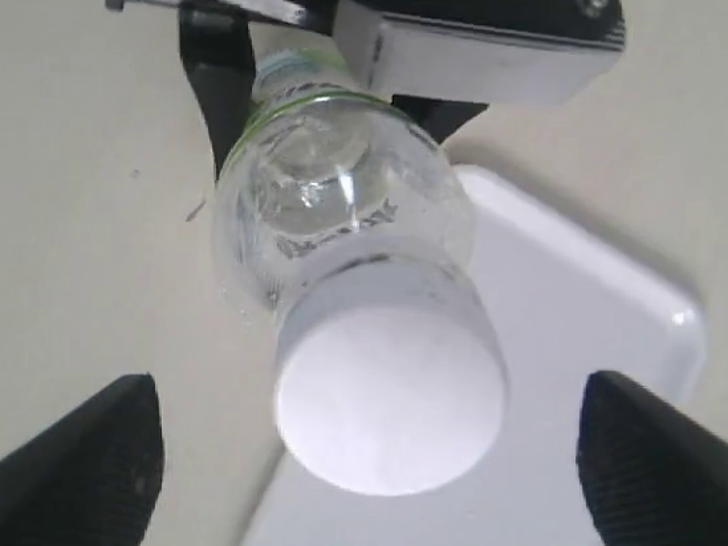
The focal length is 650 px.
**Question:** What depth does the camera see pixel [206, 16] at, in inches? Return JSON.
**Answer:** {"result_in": 8.7}

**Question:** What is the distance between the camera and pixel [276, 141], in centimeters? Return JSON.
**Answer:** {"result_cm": 16.3}

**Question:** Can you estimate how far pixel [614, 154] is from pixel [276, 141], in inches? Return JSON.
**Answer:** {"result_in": 11.1}

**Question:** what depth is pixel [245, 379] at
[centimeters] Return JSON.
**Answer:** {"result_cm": 32.6}

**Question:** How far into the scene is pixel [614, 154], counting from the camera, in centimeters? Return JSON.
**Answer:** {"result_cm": 38.4}

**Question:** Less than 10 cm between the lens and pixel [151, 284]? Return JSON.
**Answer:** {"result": false}

